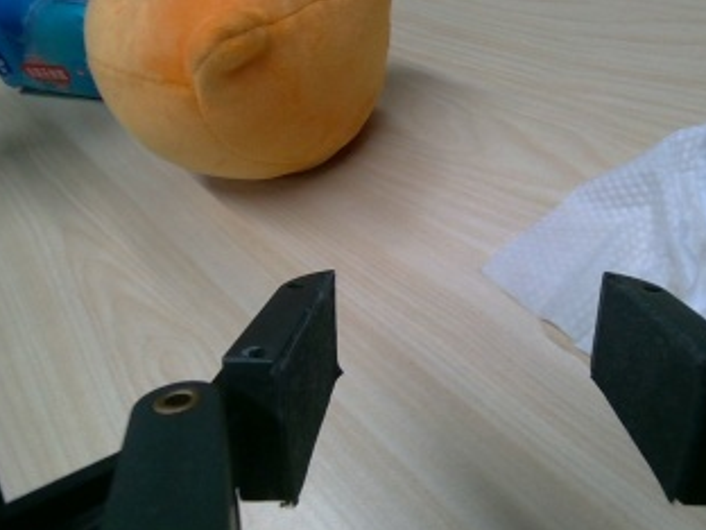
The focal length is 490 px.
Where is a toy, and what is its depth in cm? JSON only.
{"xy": [240, 80], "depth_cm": 17.6}
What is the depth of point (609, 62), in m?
0.254
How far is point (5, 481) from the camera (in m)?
0.183
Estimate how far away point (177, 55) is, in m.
0.173
